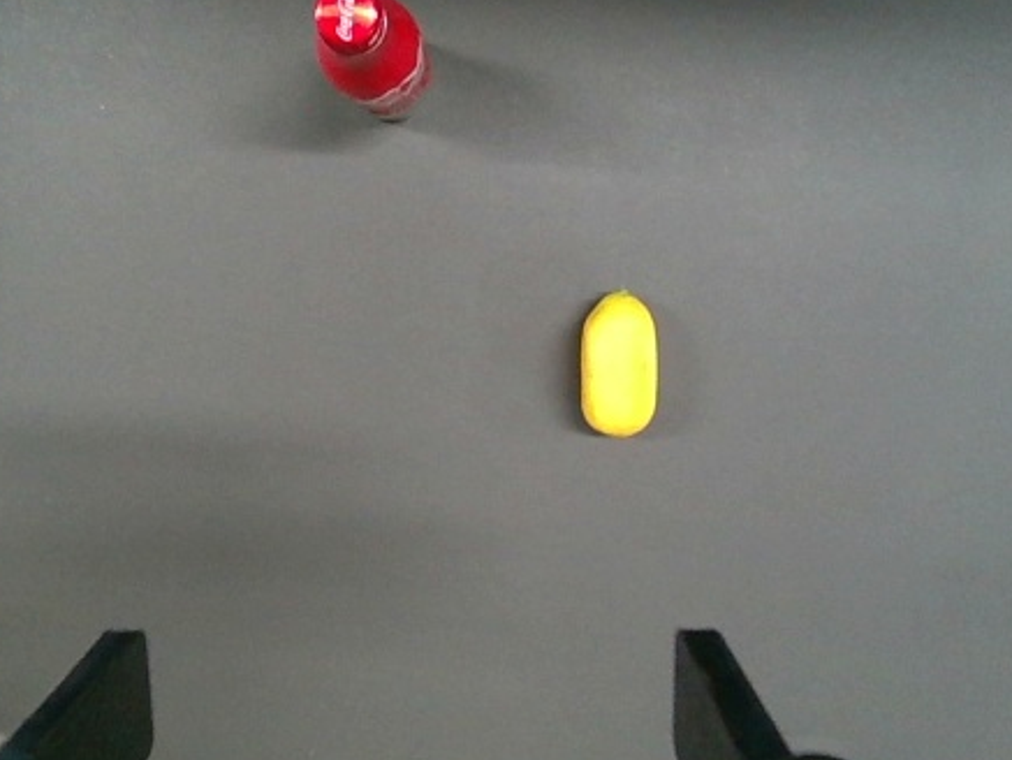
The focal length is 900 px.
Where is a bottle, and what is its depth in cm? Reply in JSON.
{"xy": [371, 49], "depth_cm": 38.6}
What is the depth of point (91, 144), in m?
0.550
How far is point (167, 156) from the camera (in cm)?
55.1
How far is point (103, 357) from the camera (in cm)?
56.8
